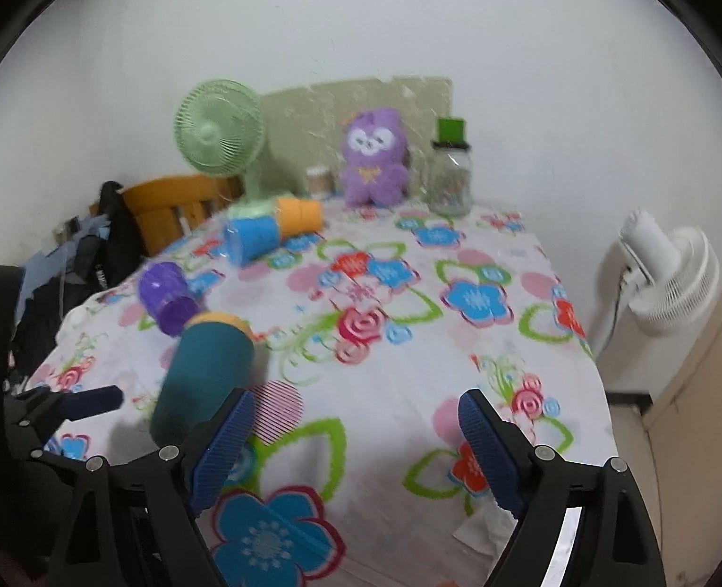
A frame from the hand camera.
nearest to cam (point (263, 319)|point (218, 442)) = point (218, 442)
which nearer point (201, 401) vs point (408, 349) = point (201, 401)
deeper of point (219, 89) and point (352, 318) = point (219, 89)
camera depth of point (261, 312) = 0.307 metres
